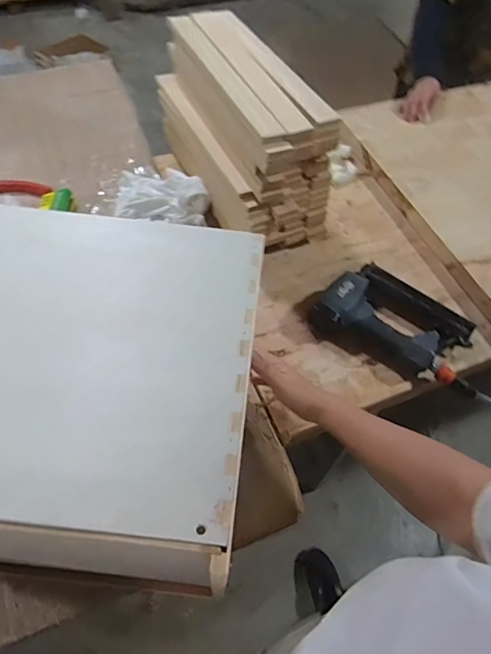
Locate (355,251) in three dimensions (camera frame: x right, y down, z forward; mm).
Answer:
(207, -143, 863)

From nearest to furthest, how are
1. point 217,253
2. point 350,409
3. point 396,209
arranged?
point 217,253 → point 350,409 → point 396,209

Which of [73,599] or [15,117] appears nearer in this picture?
[73,599]

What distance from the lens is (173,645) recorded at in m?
1.141

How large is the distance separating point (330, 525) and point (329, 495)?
3.73 inches

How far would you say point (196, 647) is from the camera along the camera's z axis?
1143mm

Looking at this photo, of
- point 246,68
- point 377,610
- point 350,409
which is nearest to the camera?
point 377,610

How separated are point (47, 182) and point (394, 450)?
0.820 meters

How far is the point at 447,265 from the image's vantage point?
84.2 cm

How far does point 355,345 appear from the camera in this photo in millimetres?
739

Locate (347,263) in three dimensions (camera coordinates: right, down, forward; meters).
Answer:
(0.186, -0.116, 0.840)

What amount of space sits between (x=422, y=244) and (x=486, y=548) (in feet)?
2.037

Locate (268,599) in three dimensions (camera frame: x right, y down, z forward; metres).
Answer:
(0.058, 0.698, 1.177)

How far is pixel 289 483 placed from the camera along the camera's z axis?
2.042 ft

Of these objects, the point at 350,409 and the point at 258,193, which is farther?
the point at 258,193

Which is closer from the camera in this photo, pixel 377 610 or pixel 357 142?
pixel 377 610

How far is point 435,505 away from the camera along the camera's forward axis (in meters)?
0.458

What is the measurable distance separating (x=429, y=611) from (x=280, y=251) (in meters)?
0.663

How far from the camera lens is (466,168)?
0.960m

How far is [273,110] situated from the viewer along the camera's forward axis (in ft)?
2.189

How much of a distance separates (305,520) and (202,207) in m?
0.962

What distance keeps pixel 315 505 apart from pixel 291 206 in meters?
0.971

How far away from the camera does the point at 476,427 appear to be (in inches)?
59.24
